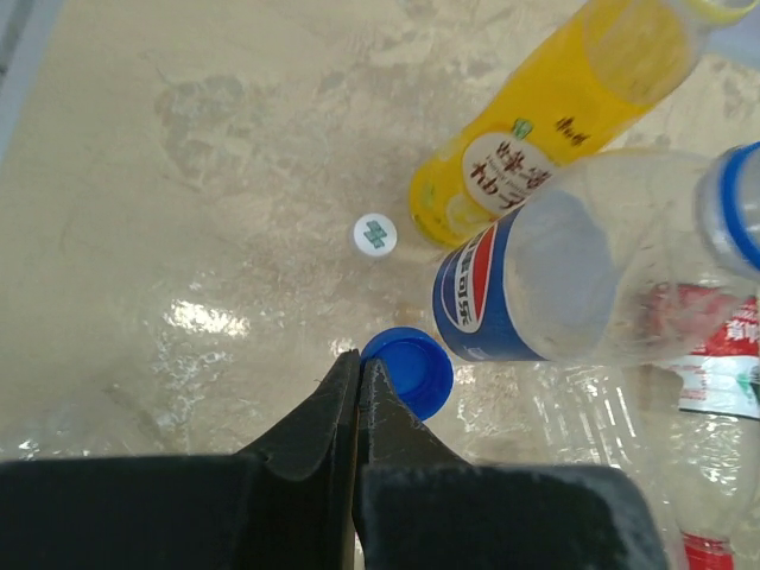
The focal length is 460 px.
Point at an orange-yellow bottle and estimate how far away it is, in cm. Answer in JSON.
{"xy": [621, 54], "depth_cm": 14.8}
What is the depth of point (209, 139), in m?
0.29
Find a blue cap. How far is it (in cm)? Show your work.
Pixel: (418, 365)
Edges: (380, 333), (446, 398)
Size in the image = √((446 - 380)² + (398 - 333)²) = 93 px
Real size ≈ 3.1 cm
Depth = focal length · real size / size in the image = 460 · 3.1 / 93 = 15.3 cm
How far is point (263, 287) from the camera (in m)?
0.29
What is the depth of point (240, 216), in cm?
28.9
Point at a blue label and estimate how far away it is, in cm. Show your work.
Pixel: (470, 311)
Edges: (473, 238), (493, 360)
Size in the image = √((493 - 473)² + (360 - 238)²) = 124 px
Real size ≈ 5.7 cm
Depth = focal length · real size / size in the image = 460 · 5.7 / 124 = 21.1 cm
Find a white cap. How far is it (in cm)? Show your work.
Pixel: (373, 234)
Edges: (358, 219), (390, 251)
Size in the image = √((390 - 358)² + (251 - 219)²) = 45 px
Real size ≈ 2.9 cm
Depth = focal length · real size / size in the image = 460 · 2.9 / 45 = 29.6 cm
